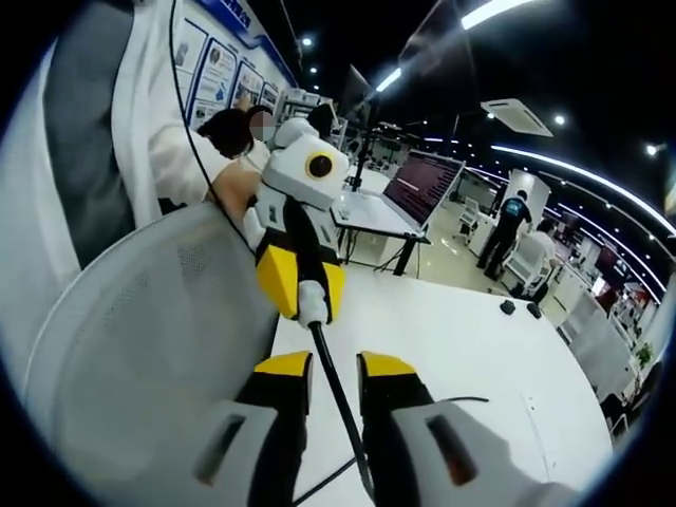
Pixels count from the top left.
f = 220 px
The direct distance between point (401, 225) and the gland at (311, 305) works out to 54.7cm.
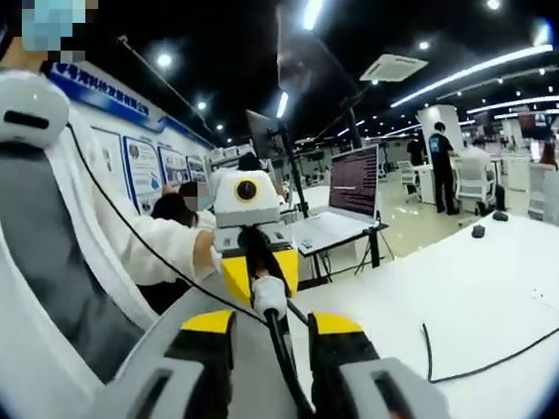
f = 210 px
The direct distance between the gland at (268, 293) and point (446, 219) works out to 337.5cm.
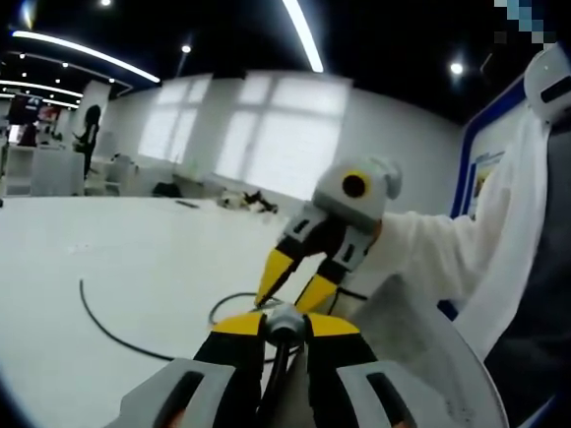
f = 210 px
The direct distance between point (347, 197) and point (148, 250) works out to 59.8cm.
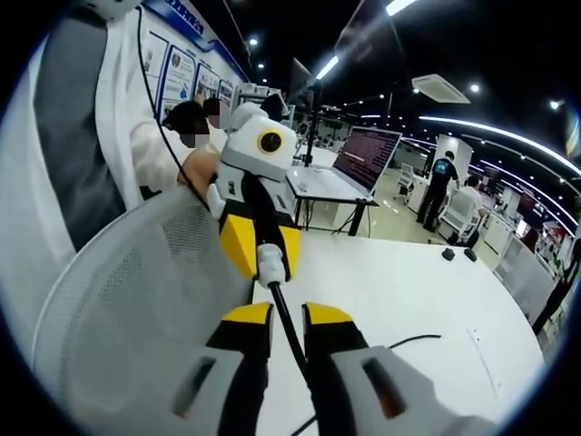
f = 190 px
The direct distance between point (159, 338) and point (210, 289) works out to 12.2cm.
